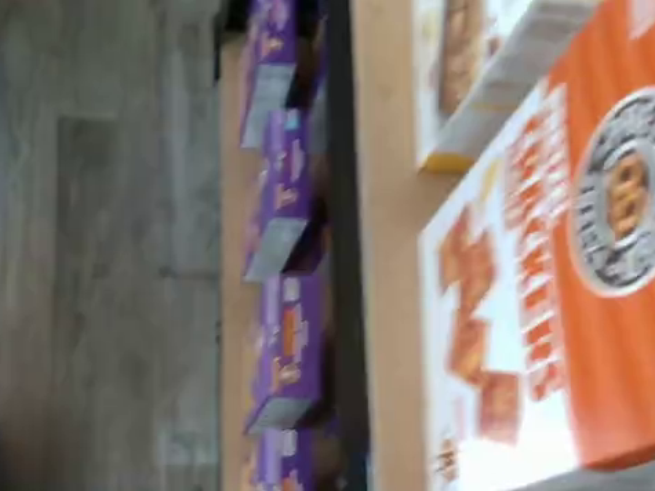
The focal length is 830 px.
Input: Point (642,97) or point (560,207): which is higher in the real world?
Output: point (642,97)
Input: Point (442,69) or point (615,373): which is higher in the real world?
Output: point (615,373)
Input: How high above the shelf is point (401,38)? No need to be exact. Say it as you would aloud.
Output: zero millimetres
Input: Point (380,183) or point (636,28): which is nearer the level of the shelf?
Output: point (380,183)
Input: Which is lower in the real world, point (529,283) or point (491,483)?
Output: point (491,483)
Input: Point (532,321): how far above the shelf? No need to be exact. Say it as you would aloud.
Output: one hundred fifteen millimetres
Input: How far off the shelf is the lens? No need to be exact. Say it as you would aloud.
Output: three hundred sixty-three millimetres
